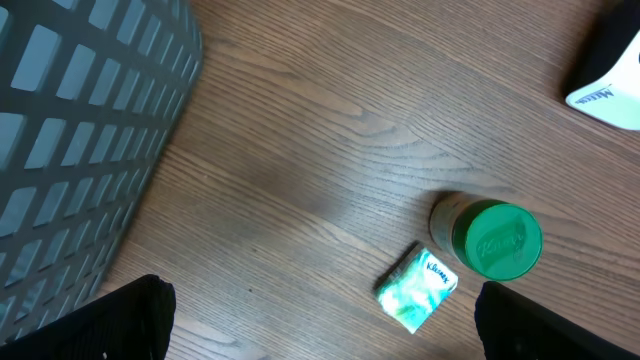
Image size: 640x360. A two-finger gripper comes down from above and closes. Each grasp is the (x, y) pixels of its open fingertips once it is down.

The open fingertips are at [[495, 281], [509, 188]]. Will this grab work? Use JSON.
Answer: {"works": true}

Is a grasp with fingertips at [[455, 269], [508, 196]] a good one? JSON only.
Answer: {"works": true}

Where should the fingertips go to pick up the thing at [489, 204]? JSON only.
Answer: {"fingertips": [[463, 277], [505, 190]]}

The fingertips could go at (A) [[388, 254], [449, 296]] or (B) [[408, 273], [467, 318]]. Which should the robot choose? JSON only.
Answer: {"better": "A", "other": "finger_hits_object"}

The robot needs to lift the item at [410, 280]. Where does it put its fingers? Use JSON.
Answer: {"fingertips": [[378, 260], [437, 314]]}

